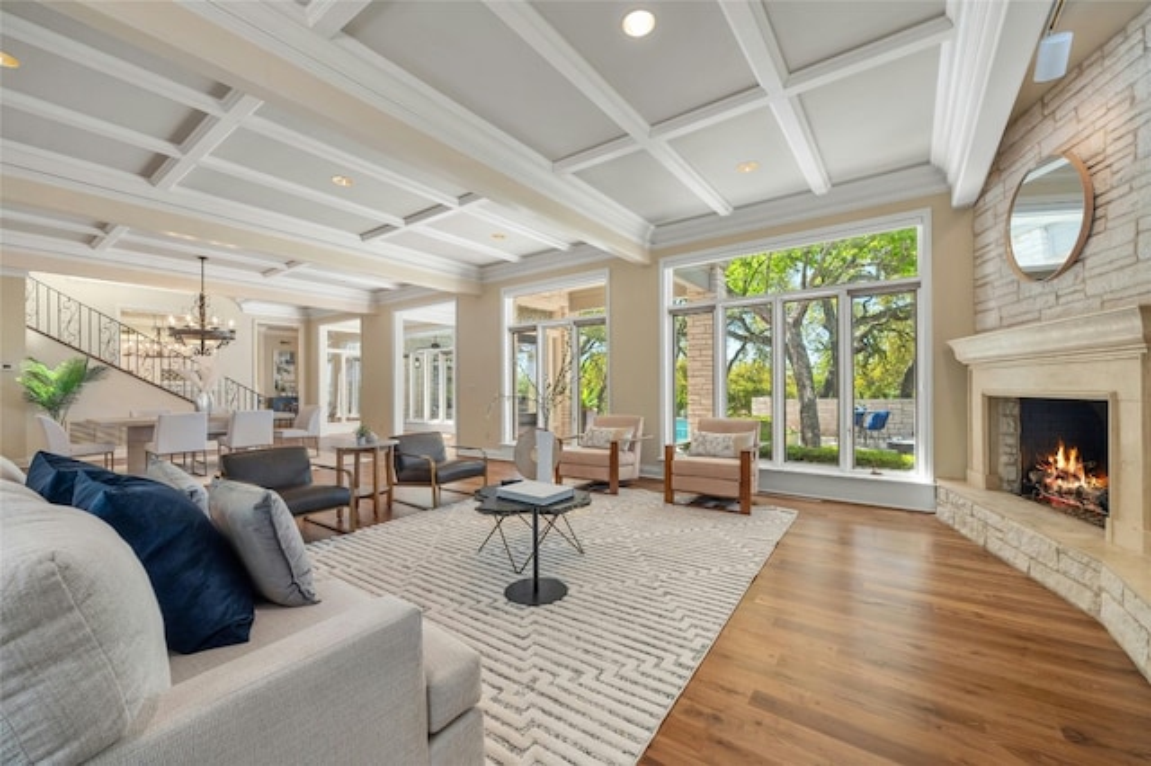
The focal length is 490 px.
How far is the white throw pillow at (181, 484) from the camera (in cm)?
194.0
